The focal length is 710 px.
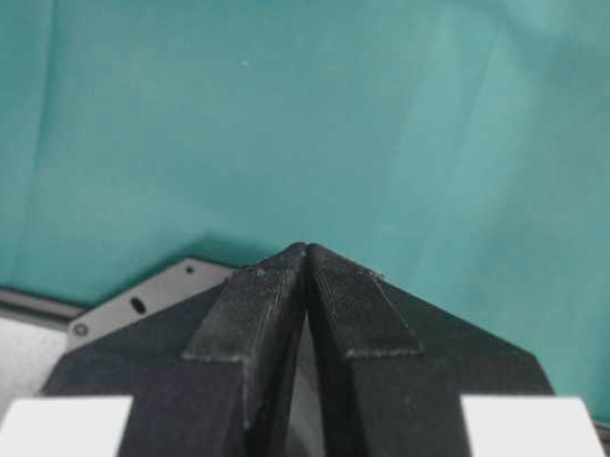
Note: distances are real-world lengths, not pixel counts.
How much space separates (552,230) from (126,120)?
0.275 metres

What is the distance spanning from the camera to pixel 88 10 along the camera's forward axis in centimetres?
40.2

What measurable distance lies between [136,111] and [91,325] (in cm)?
13.7

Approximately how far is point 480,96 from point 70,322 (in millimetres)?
295

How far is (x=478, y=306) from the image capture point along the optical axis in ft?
1.553

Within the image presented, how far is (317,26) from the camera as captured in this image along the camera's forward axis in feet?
1.346

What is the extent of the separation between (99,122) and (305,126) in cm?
12.3

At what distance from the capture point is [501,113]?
43.1 centimetres

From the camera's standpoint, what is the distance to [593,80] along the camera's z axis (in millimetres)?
427

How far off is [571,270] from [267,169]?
0.687ft

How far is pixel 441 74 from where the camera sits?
42.2cm

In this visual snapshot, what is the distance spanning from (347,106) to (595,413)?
0.935ft

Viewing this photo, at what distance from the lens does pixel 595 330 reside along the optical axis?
48.3 cm

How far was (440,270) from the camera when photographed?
1.521ft

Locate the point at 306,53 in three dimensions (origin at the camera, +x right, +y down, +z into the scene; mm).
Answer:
(1, -102, 415)

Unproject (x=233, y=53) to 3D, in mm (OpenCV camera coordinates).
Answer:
(-41, -102, 413)

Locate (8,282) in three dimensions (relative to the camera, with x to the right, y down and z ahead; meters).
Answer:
(-0.190, 0.035, 0.455)

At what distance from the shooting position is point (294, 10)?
40.7cm
